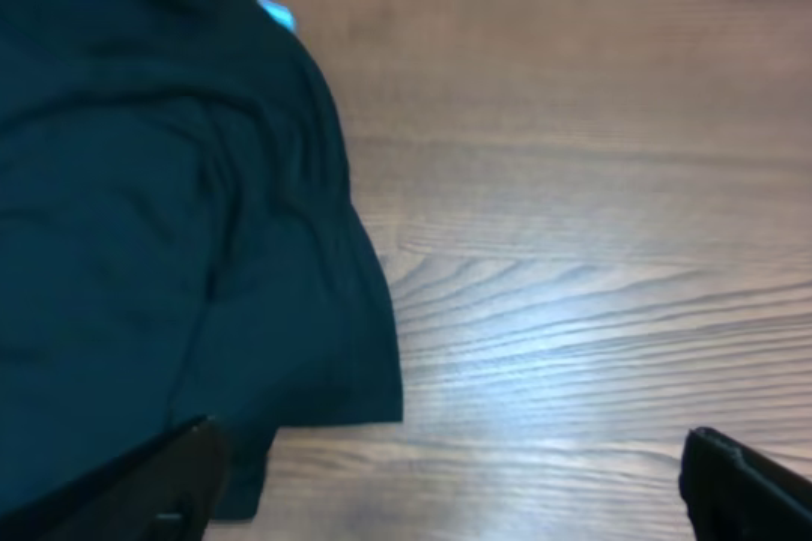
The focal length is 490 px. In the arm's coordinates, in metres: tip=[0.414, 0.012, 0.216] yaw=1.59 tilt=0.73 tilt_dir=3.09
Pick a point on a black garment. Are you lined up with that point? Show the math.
Black garment: at (182, 292)
Going straight down, the gripper lands at: (430, 418)
Error right in the image ≈ -0.153 m
Error up in the image ≈ 0.071 m
Image right, in the arm's axes = (cos(yaw), sin(yaw)) = (cos(1.59), sin(1.59)) = (-0.019, 1.000)
Image up, in the arm's axes = (-sin(yaw), cos(yaw)) = (-1.000, -0.019)
Move = error right × image right + error up × image up = -0.153 × (-0.019, 1.000) + 0.071 × (-1.000, -0.019) = (-0.068, -0.154) m
Target = tip + move = (0.414, 0.012) + (-0.068, -0.154) = (0.346, -0.142) m
Distance to move = √((-0.068)² + (-0.154)²) = 0.168 m
Lined up (within 0.02 m)? 0.168 ≥ 0.02, so no
